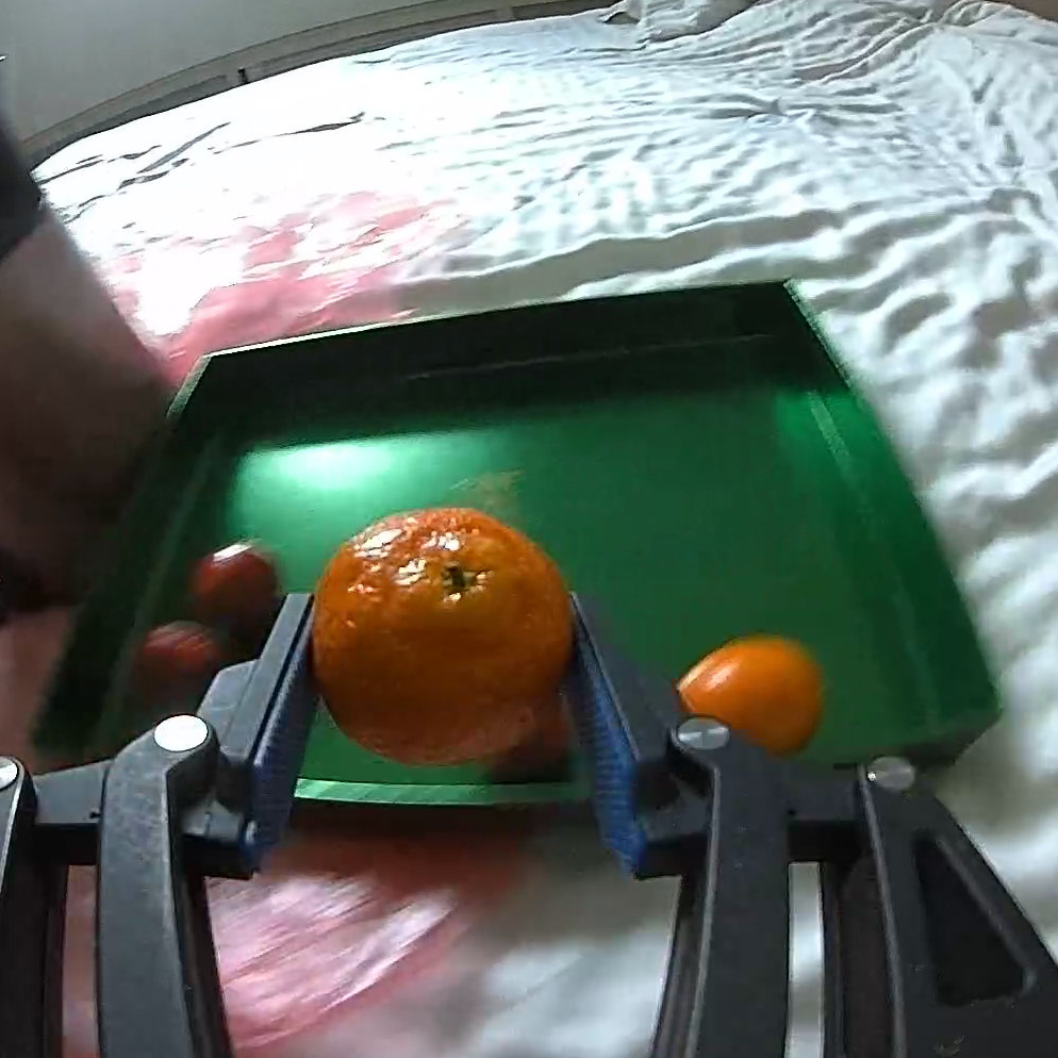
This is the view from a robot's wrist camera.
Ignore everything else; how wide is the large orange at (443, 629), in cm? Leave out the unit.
4.2
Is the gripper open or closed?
Partly open, closed around an object
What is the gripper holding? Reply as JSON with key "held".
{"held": "orange citrus fruit"}
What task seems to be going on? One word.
Sorting
